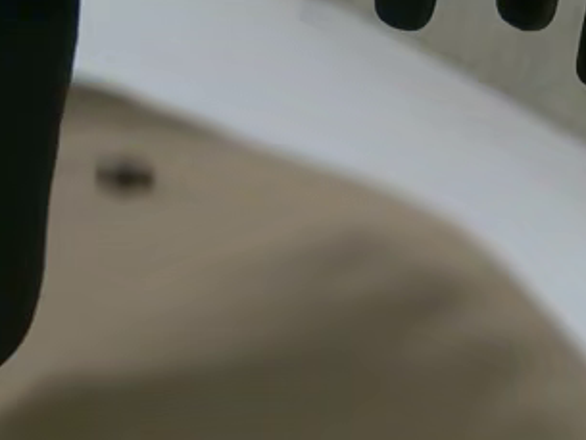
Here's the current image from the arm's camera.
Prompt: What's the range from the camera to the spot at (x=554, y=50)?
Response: I'd estimate 730 mm.

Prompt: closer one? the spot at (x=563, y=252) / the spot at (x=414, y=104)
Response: That's the spot at (x=563, y=252).

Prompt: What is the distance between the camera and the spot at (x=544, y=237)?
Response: Roughly 461 mm.

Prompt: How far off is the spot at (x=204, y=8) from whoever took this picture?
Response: Approximately 701 mm.

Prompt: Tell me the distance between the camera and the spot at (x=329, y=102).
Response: Depth: 567 mm.

